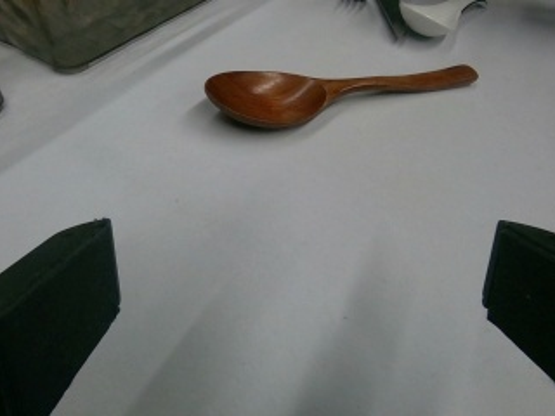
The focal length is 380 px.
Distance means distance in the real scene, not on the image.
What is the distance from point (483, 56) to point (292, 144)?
0.191 meters

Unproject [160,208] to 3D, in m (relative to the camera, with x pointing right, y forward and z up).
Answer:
(-0.049, 0.155, 0.000)

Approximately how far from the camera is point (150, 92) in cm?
19.9

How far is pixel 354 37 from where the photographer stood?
0.273m

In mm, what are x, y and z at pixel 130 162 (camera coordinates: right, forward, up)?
(-66, 168, 21)

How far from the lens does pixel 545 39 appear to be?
31.8cm

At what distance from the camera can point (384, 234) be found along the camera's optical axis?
0.540 ft

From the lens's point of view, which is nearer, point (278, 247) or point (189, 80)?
point (278, 247)

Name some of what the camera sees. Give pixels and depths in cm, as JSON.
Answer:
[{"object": "wooden spoon", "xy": [281, 94], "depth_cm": 19.4}]

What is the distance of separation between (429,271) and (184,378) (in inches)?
4.09

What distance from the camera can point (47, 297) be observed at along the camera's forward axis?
0.060 m

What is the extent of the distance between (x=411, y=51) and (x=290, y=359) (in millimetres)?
238

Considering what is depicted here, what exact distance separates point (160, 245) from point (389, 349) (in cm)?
9.2

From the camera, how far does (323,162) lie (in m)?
0.187

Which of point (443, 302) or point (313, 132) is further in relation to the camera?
point (313, 132)

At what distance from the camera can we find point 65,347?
2.56 inches

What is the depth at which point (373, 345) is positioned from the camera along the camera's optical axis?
0.134m
